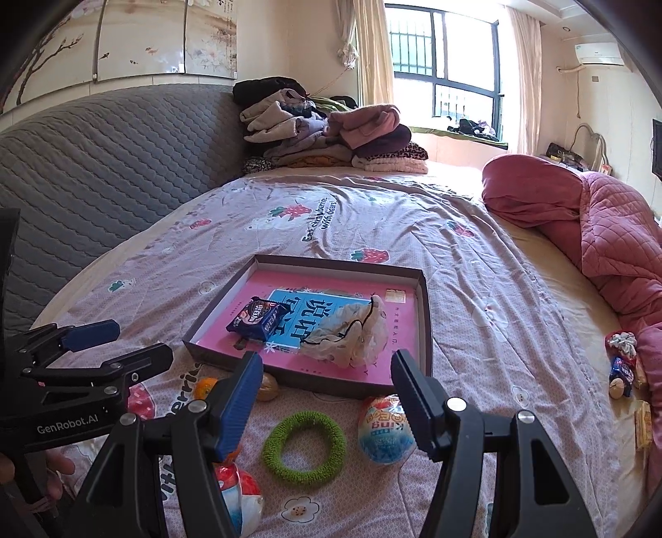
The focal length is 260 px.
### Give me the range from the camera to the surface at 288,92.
42.7 inches

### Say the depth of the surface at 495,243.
19.7 inches

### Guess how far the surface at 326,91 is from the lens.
80.9 inches

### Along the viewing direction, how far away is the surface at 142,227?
27.3 inches

